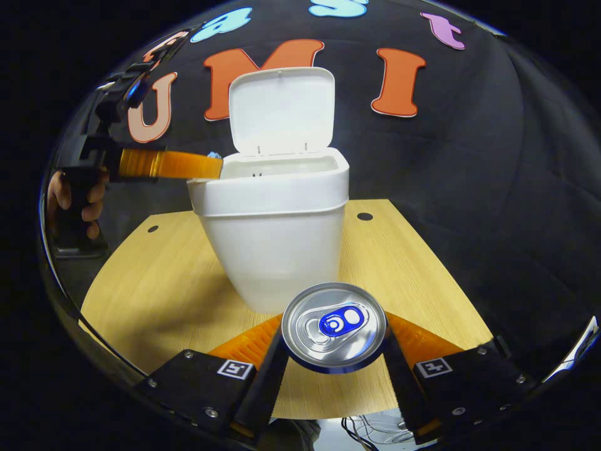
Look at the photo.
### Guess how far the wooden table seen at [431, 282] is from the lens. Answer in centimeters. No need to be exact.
around 38cm

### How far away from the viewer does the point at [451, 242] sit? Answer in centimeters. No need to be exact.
around 68cm

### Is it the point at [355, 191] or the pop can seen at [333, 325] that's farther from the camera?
the point at [355, 191]

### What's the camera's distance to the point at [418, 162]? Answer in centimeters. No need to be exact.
around 59cm

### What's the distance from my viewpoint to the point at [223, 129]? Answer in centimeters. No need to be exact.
around 52cm

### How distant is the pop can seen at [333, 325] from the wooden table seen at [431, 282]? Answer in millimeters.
around 397mm

